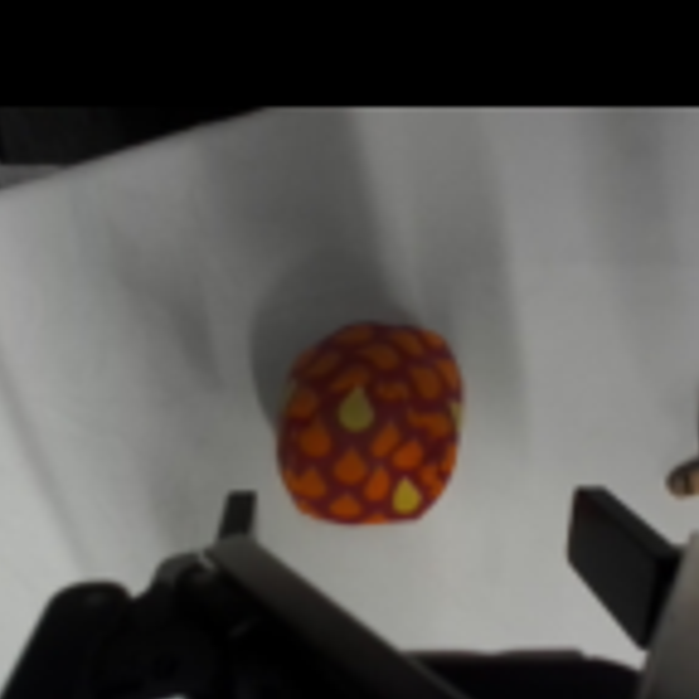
Identify whichever of point x=453, y=376 and point x=672, y=429 lies farther from the camera.
=> point x=672, y=429
Say whether point x=638, y=308 sits closer to the lens than point x=114, y=167 does.
=> No.
What's the 3D distance point x=453, y=376 to point x=565, y=288 in inches? Round it.
=> 3
